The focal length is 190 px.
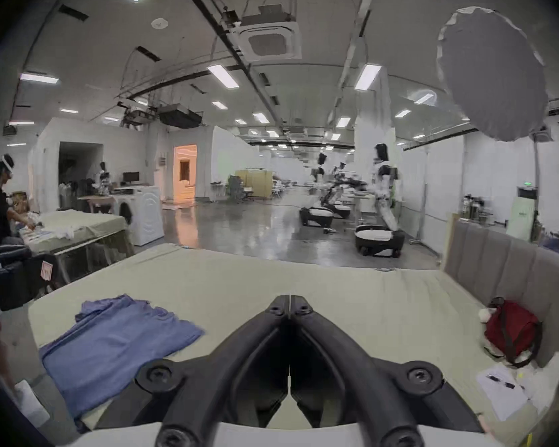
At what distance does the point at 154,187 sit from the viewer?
2.489 meters

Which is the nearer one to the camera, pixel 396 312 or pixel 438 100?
pixel 396 312

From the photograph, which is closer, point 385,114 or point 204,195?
point 385,114

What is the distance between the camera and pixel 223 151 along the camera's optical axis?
7.237 metres

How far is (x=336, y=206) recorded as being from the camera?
4.772 m

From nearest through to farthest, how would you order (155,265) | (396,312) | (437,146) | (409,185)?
(396,312) < (155,265) < (437,146) < (409,185)

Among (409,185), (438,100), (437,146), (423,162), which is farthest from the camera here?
(438,100)

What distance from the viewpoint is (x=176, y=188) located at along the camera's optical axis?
23.707 ft

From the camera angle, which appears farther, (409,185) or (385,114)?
(385,114)

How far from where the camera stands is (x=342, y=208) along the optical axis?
15.477 feet

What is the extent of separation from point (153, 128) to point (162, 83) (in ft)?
10.305

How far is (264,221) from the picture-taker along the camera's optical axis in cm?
436.5

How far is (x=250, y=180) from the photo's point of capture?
305.36 inches

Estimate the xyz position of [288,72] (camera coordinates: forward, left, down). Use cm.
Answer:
(551.7, -22.6, -549.9)

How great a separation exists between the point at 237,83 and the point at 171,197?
5.375 metres

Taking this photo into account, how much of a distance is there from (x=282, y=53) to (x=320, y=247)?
340.5 cm

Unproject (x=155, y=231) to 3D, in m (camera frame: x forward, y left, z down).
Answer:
(2.619, 1.966, 0.131)

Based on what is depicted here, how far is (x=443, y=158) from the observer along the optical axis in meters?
2.036

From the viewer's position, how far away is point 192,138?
6.665m

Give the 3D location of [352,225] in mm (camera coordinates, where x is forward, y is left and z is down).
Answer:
(4110, -1646, 56)

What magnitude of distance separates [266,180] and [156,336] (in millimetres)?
7558

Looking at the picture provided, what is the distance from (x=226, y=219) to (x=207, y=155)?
359.8 cm

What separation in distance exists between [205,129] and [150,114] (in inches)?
96.64
